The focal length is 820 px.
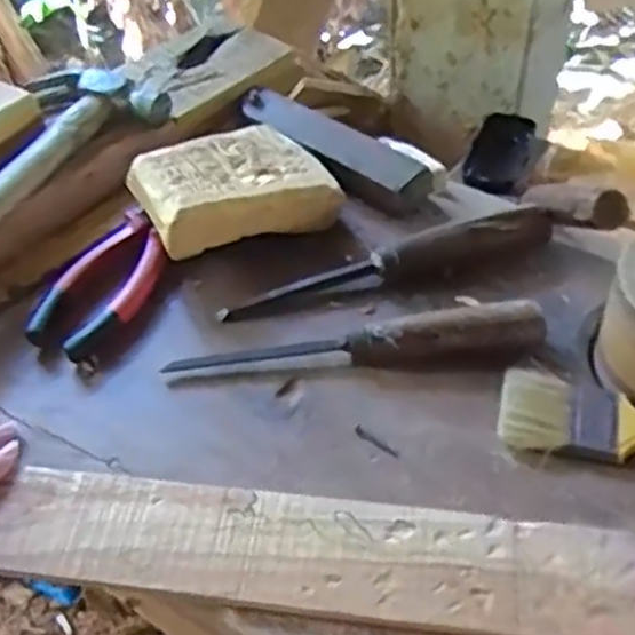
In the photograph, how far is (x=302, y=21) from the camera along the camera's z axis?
3.415ft

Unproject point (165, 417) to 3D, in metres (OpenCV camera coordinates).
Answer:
(-0.097, 0.063, 0.520)

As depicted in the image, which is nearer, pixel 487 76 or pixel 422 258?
pixel 422 258

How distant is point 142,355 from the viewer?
21.71 inches

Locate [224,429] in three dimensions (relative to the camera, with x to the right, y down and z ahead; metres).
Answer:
(-0.058, 0.069, 0.515)

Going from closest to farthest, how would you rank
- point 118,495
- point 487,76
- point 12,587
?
point 118,495, point 487,76, point 12,587

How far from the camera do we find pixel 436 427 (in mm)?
495

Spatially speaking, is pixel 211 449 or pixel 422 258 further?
pixel 422 258

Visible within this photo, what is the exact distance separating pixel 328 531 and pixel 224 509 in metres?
0.059

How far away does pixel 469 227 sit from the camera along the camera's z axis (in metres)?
0.569

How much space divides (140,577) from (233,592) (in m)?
0.051

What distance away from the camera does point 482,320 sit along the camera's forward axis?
0.519m

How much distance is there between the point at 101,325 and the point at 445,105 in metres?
0.510

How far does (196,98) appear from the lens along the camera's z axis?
697mm

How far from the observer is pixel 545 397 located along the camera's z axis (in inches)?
19.48

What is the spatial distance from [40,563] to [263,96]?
1.391 ft

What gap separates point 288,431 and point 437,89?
0.514 m

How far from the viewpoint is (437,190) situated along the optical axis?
0.659 metres

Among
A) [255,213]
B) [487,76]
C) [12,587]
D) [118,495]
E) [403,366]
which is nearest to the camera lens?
[118,495]

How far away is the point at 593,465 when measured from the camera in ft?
1.546

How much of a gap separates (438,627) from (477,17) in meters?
0.599

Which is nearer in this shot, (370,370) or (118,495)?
(118,495)

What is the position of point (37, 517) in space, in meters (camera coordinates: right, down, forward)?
(-0.157, 0.112, 0.460)
